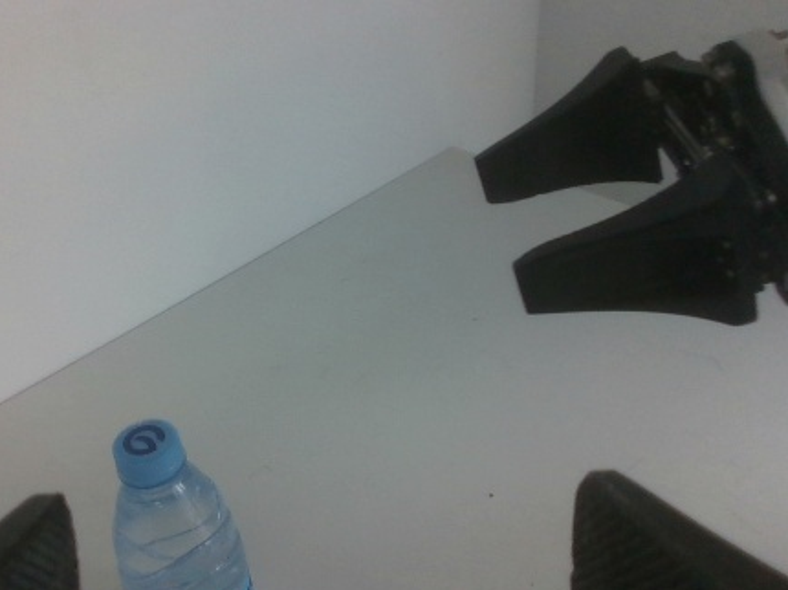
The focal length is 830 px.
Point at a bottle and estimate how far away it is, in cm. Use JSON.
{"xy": [176, 534], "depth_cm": 38.6}
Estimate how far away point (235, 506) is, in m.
0.561
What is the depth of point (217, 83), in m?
0.663
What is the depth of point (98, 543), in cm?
54.9
